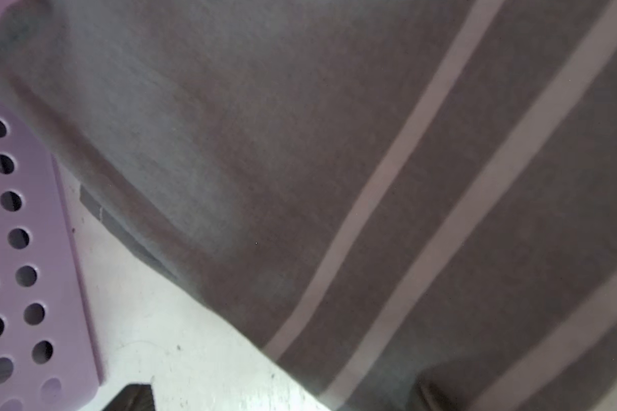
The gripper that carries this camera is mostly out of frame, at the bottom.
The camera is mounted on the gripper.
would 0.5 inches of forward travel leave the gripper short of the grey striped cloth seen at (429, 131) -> yes
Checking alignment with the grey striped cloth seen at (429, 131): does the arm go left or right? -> right
